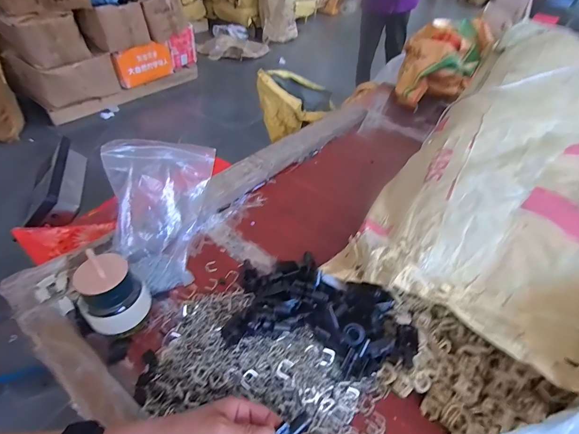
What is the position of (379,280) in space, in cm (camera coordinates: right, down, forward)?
(11.5, 8.0, 40.3)

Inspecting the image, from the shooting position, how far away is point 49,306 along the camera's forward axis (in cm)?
45.9

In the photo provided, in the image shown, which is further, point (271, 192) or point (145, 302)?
point (271, 192)

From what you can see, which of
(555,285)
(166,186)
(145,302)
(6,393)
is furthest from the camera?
(6,393)

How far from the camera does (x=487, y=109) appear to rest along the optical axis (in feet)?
1.776

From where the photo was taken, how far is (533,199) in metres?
0.407

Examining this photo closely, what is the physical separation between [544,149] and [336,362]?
0.417 m

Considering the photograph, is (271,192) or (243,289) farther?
(271,192)

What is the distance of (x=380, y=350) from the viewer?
41.6cm

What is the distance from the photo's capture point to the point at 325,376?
40.7cm

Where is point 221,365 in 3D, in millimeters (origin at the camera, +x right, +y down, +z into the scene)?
(-83, 179, 382)

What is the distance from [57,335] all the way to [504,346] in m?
0.556

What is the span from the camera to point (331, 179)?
74.8cm

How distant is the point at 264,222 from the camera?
2.084ft

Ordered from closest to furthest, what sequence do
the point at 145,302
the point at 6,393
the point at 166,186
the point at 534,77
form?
the point at 145,302, the point at 166,186, the point at 534,77, the point at 6,393

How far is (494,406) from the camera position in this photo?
1.272ft

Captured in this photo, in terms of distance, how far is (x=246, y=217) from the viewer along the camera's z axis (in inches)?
25.23

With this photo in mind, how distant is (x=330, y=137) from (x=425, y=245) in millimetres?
479

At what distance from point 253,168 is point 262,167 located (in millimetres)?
21

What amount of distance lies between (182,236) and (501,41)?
775mm

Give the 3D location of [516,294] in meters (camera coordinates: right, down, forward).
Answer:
(0.274, 0.093, 0.380)

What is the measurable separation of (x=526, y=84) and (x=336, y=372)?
1.883ft

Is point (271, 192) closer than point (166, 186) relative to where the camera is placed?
No
